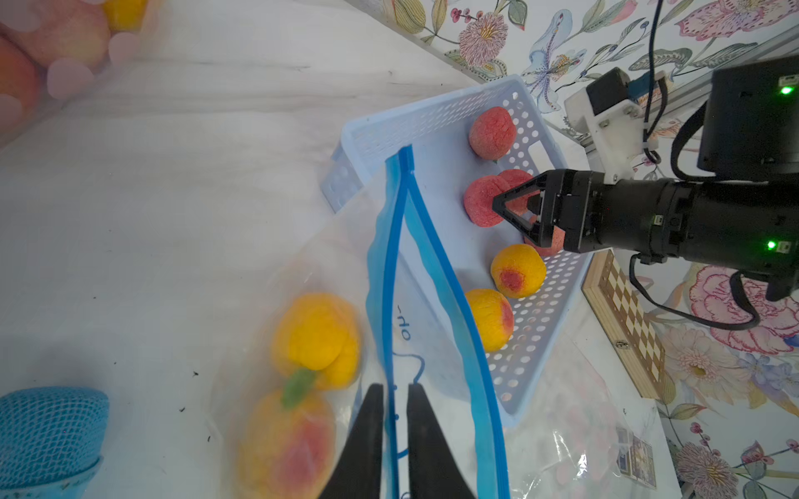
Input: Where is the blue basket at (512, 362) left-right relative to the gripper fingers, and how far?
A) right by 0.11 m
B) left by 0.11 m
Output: A
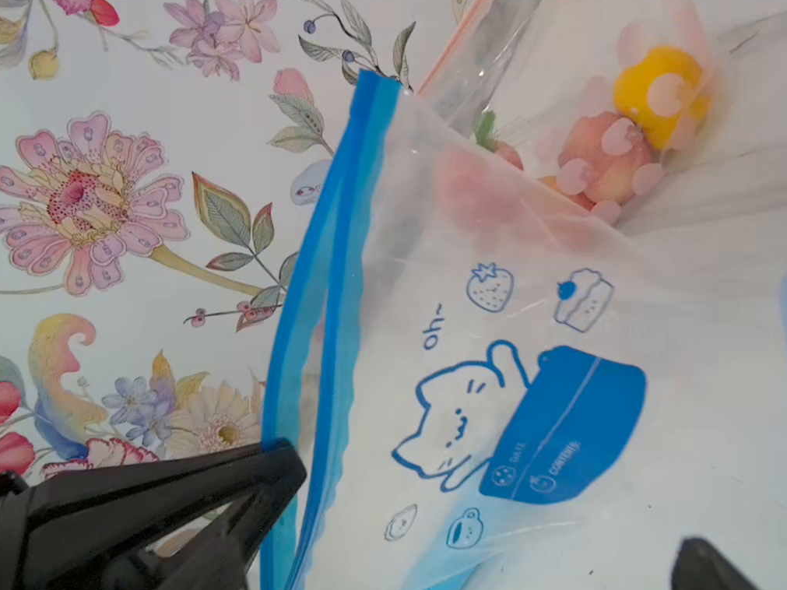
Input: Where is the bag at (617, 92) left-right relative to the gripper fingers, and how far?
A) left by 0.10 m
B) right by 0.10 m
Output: B
